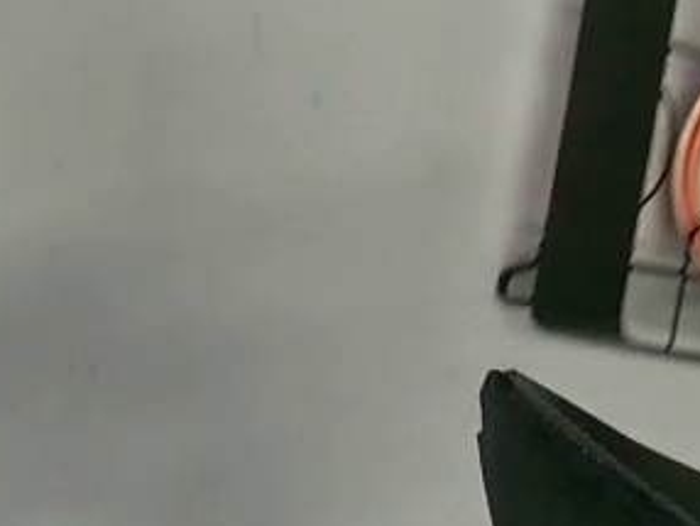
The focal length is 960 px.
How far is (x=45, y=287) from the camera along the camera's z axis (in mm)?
321

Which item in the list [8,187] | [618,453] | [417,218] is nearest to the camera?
[618,453]

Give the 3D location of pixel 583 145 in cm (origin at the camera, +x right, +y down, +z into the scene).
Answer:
(8.5, -4.3, 36.5)

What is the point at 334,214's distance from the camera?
365 millimetres

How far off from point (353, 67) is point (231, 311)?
10.4 centimetres

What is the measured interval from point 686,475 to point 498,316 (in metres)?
0.294

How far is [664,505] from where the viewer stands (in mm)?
94

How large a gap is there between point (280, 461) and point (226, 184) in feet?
0.347

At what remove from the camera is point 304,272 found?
36.1 centimetres

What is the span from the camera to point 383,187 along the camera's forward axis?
1.224ft

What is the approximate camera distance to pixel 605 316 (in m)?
0.340

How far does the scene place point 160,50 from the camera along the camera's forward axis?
0.334 m

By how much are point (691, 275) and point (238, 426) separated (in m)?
0.199

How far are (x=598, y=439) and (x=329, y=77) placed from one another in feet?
0.870

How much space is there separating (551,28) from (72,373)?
0.773 feet

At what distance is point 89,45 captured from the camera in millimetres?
323

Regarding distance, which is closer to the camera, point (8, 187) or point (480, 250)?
point (8, 187)

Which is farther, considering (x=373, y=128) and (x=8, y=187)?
(x=373, y=128)

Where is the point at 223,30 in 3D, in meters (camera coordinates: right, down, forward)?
(-0.046, -0.084, 0.343)

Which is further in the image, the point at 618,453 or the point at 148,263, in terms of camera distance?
the point at 148,263

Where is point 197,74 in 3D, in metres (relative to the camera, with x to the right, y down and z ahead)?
(-0.055, -0.067, 0.340)

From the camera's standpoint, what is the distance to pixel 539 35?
0.400 meters

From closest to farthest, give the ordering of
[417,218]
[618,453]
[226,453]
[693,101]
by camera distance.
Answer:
[618,453] < [226,453] < [417,218] < [693,101]
